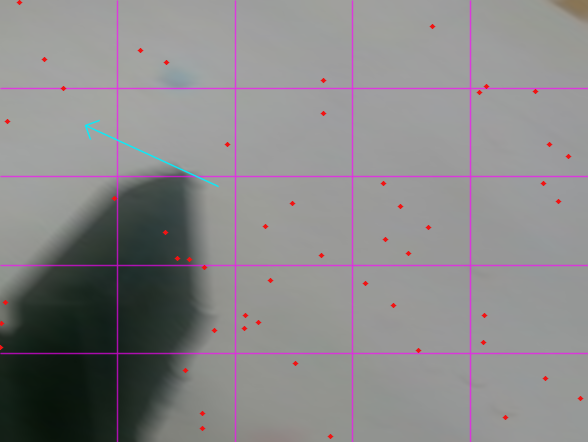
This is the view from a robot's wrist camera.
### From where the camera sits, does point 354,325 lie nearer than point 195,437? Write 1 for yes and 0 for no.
0

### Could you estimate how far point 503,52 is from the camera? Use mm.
353 millimetres, roughly.

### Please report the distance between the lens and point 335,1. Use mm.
The camera is 334 millimetres from point 335,1.

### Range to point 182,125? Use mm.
Point 182,125 sits about 241 millimetres away.

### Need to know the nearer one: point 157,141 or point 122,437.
Point 122,437 is closest.

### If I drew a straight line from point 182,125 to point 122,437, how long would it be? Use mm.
Looks like 177 millimetres.

